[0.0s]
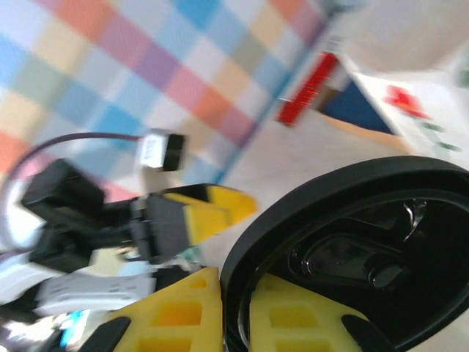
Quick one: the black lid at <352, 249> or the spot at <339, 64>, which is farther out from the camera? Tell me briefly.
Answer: It's the spot at <339, 64>.
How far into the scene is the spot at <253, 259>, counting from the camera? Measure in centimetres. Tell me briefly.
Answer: About 7.2 cm.
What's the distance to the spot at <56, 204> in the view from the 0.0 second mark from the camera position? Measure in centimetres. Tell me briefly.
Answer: Looks like 28.3 cm.
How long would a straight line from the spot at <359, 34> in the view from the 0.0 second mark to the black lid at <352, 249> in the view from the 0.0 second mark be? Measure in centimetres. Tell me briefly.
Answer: It comes to 23.2 cm.
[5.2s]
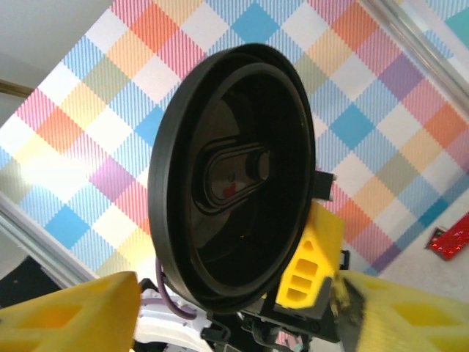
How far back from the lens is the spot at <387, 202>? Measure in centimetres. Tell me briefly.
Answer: I'd estimate 75.9 cm.
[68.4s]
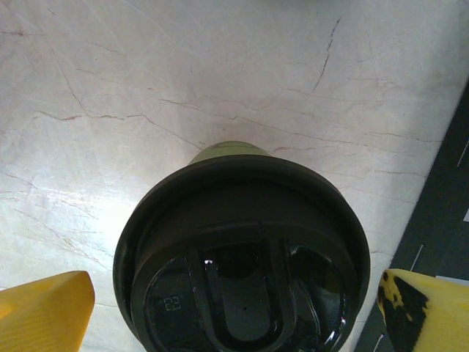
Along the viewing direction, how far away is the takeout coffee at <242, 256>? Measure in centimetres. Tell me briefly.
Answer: The camera is 7.8 cm from the takeout coffee at <242, 256>.
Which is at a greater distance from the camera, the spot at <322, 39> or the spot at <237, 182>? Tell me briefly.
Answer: The spot at <322, 39> is more distant.
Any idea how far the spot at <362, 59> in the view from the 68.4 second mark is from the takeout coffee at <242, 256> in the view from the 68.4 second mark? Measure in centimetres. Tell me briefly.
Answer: I get 16.3 cm.
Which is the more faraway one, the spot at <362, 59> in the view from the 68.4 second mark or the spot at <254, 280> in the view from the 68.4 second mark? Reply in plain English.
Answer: The spot at <362, 59> in the view from the 68.4 second mark, by depth.
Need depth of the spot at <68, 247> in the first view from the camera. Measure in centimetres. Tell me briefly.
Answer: Close to 34.2 cm.
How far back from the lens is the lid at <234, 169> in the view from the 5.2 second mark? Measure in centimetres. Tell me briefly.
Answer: Roughly 11.0 cm from the viewpoint.
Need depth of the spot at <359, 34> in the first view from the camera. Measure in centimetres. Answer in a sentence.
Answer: The spot at <359, 34> in the first view sits about 25.6 cm away.
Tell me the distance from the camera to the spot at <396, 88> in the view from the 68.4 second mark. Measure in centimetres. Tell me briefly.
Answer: It's about 18.8 cm away.
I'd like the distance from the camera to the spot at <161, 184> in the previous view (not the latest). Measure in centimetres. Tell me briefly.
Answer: About 7.8 cm.
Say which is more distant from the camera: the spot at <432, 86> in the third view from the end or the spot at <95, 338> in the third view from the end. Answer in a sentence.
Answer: That would be the spot at <432, 86> in the third view from the end.
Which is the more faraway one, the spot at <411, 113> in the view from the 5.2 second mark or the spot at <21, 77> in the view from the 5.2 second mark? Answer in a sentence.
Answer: That would be the spot at <21, 77> in the view from the 5.2 second mark.
